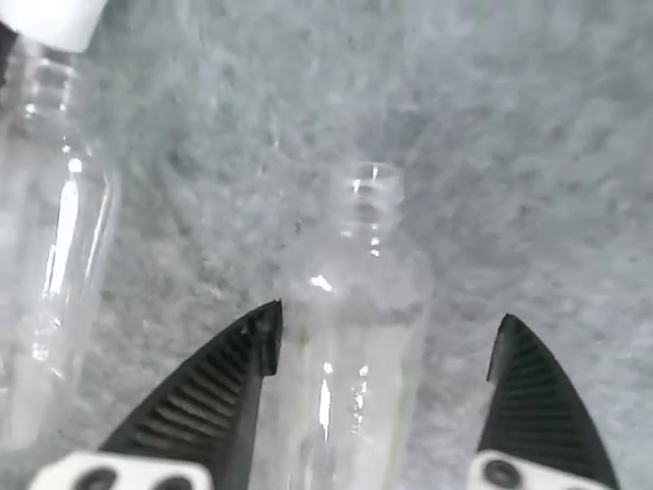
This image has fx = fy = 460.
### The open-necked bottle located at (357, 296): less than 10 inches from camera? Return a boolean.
True

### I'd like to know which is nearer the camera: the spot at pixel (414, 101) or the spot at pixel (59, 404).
The spot at pixel (414, 101).

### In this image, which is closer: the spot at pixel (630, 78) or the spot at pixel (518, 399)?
The spot at pixel (518, 399).

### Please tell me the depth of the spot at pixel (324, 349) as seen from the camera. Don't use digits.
Six inches.

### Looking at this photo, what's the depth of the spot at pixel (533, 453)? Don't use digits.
Three inches.

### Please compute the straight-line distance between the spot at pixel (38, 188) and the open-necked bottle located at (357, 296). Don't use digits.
Four inches.

